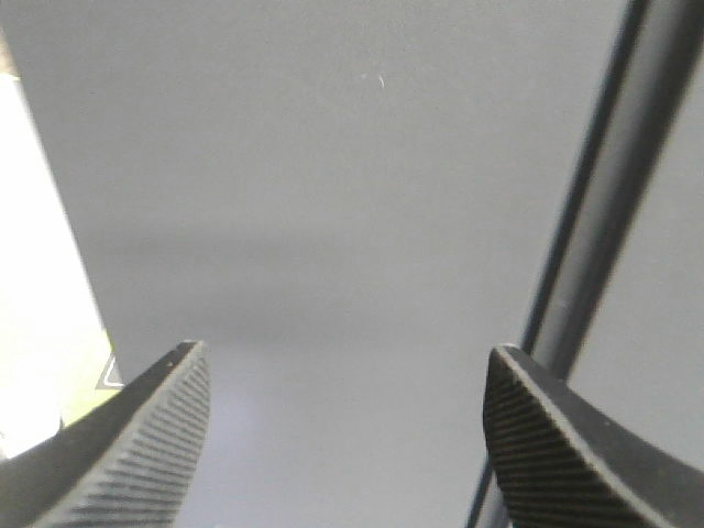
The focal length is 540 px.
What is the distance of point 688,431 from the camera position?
0.583 metres

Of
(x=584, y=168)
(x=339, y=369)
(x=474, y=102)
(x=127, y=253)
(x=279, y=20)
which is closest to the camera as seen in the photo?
(x=279, y=20)

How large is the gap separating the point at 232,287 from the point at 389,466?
0.304 m

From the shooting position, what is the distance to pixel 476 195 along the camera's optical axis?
1.357 ft

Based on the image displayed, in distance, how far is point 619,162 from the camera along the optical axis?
40.0 cm

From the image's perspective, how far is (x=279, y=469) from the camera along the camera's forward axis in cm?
62.2

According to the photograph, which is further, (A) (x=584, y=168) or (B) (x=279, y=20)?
(A) (x=584, y=168)

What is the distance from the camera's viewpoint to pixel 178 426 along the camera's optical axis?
3.86 inches

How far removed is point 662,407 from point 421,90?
42.7cm

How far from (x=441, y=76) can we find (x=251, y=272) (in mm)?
217

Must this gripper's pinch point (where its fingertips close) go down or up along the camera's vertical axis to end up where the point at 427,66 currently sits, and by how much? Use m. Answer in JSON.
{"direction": "up", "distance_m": 0.147}

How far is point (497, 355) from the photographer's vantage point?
11.4cm

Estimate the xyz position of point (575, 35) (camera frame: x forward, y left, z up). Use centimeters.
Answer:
(34.4, -13.9, 13.2)

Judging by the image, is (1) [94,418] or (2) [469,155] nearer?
(1) [94,418]

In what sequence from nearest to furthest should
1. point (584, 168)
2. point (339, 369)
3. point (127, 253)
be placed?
point (584, 168)
point (127, 253)
point (339, 369)

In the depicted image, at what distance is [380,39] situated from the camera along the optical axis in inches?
13.44

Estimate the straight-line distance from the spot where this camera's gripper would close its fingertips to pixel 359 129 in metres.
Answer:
0.281

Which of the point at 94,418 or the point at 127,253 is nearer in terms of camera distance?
the point at 94,418

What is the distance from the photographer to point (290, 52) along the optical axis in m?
0.345

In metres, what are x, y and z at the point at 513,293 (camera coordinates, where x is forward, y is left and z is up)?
(0.474, -0.139, -0.040)

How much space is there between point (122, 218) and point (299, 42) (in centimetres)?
19.4

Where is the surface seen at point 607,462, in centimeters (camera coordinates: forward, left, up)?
(7.5, -3.5, -3.0)

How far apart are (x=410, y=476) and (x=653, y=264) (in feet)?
1.183

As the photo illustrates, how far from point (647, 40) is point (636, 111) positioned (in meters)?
0.048

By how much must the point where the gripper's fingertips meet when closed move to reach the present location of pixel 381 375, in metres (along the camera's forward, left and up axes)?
(0.412, -0.028, -0.096)

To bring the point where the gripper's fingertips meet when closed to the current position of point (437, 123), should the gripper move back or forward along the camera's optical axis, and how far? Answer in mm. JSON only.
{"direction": "forward", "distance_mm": 257}

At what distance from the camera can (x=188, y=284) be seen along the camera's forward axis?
45.9 centimetres
